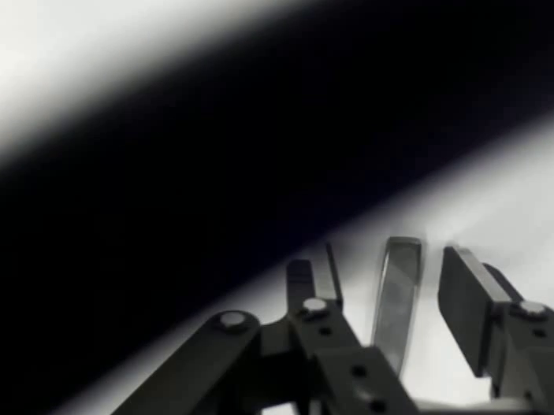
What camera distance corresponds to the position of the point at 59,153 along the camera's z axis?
0.150 m

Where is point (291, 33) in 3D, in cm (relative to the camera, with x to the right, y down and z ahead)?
(0.4, -4.3, 13.4)

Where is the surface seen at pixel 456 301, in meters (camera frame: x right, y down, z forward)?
(0.050, 0.026, 0.149)

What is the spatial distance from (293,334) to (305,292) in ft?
0.060

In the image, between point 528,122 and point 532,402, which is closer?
point 532,402

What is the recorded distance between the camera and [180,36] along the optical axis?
13.5 centimetres

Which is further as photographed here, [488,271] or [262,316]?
[262,316]

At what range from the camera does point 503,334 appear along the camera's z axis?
118 millimetres

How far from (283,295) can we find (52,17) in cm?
10.1

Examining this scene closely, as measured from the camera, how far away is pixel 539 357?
0.323 ft

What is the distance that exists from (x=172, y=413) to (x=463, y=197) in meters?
0.103

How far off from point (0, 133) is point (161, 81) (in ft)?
0.156

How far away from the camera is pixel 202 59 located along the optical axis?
13.7cm

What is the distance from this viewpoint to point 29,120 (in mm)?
146

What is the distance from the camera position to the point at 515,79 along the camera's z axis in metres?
0.139

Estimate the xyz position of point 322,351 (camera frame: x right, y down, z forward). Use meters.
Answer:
(0.009, 0.027, 0.102)

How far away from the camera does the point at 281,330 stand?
0.403 ft

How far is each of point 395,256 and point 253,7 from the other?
0.082m

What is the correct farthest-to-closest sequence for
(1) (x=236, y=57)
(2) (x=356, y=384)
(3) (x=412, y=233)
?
(3) (x=412, y=233)
(1) (x=236, y=57)
(2) (x=356, y=384)

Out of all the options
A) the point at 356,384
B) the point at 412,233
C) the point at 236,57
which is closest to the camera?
the point at 356,384

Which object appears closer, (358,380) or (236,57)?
(358,380)

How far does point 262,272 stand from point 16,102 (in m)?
0.084

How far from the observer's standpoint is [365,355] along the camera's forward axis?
10.0cm
